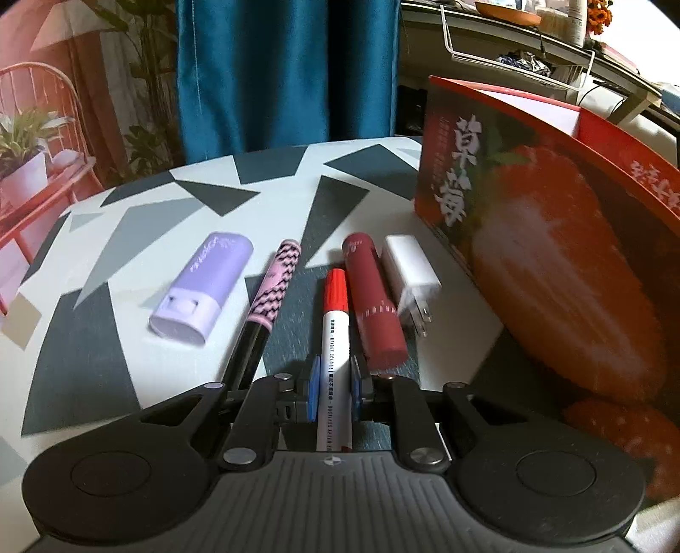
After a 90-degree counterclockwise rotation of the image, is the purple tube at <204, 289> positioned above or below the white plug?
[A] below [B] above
[A]
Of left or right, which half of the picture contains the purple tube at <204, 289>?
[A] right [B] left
[B]
